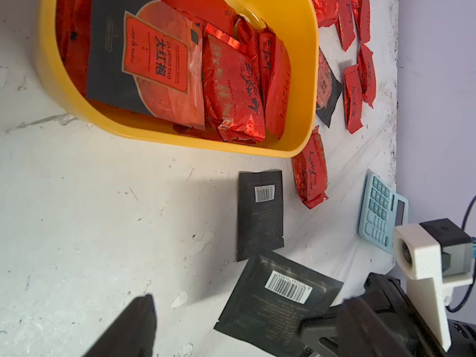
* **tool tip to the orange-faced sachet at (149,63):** 15.0 cm
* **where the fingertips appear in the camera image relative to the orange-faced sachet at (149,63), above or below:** below
